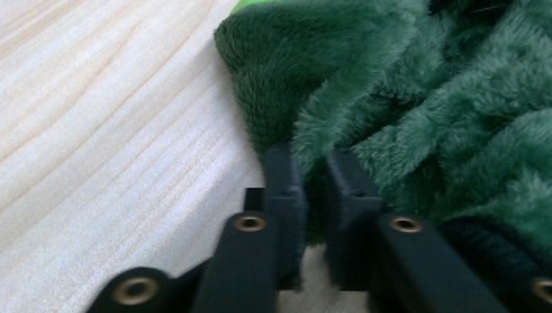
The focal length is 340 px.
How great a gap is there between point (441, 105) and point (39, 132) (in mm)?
131

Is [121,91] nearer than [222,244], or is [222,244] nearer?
[222,244]

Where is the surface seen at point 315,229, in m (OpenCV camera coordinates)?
(0.011, 0.020, 0.093)

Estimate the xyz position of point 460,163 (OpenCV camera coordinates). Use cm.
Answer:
(4.9, 0.2, 9.0)

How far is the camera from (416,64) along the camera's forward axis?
4.41 inches

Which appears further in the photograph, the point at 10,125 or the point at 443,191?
the point at 10,125

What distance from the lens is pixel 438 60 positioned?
0.12m

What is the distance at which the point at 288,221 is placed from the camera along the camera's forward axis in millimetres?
76

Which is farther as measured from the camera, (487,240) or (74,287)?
(74,287)

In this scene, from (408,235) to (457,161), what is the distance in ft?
0.12

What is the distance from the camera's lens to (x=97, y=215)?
108 mm

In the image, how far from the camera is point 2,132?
11.6 centimetres

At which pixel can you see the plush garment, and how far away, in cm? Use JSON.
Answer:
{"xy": [448, 102], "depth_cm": 9.4}

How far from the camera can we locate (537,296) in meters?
0.05

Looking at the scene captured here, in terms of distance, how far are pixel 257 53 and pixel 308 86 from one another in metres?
0.02

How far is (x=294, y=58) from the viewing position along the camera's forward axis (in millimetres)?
95

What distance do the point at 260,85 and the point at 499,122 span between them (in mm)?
66

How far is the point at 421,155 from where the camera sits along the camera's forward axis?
0.09 metres
